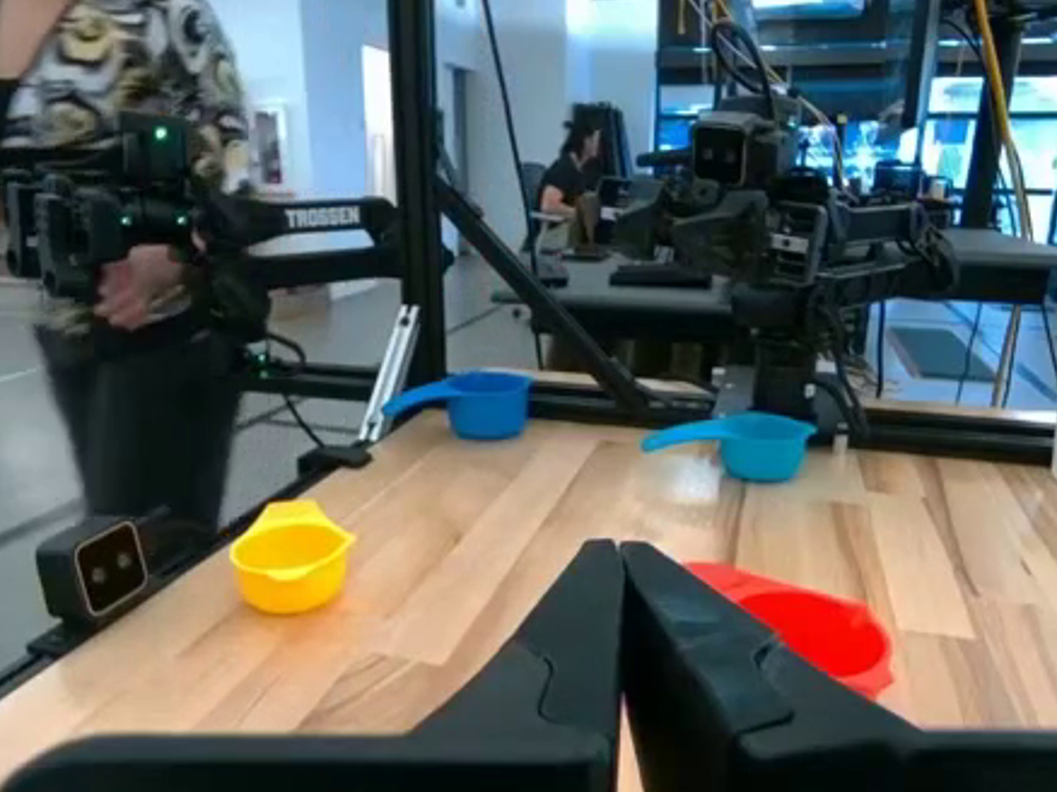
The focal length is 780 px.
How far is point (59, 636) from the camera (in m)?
0.418
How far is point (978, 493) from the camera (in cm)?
62.6
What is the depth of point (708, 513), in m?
0.587
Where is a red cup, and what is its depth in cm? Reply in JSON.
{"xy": [824, 624], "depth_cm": 38.2}
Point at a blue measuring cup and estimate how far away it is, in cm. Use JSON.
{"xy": [763, 440], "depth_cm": 62.7}
